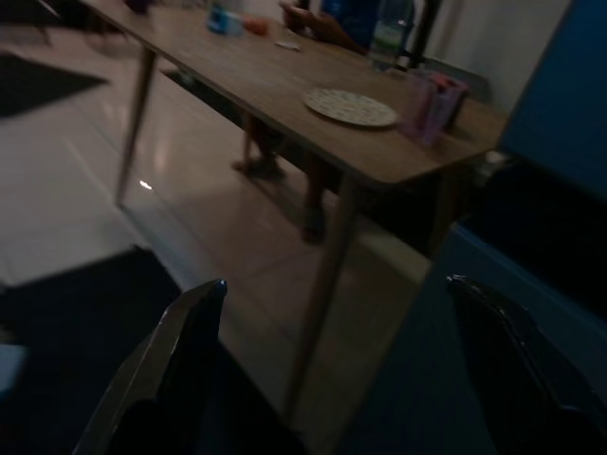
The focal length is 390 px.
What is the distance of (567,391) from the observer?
6.8 centimetres

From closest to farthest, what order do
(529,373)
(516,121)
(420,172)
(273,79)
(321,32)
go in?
1. (529,373)
2. (516,121)
3. (420,172)
4. (273,79)
5. (321,32)

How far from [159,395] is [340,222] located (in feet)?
1.950

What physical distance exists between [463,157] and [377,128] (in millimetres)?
142

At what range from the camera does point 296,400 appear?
86.6 centimetres

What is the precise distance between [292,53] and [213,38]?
20.0 cm

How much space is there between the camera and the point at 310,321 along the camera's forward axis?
0.766 m

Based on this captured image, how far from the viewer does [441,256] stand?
47.0 cm

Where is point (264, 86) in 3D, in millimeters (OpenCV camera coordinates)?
(-73, -251, 707)

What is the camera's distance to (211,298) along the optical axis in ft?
0.322

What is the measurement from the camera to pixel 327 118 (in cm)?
62.8

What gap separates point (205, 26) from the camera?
1.064m

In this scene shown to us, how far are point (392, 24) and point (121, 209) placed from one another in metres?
1.138

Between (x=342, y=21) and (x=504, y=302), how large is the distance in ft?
4.223

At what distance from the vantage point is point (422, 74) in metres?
0.597

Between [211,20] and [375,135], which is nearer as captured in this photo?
[375,135]

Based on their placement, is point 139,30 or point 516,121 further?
point 139,30

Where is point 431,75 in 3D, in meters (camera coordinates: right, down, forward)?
(0.206, -0.239, 0.621)

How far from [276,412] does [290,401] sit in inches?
2.30

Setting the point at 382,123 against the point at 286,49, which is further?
the point at 286,49

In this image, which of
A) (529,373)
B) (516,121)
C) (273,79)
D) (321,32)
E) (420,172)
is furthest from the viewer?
(321,32)

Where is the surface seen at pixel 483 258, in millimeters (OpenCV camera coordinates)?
(198, 39, 424)

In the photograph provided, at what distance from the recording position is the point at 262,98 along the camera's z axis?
0.657 m
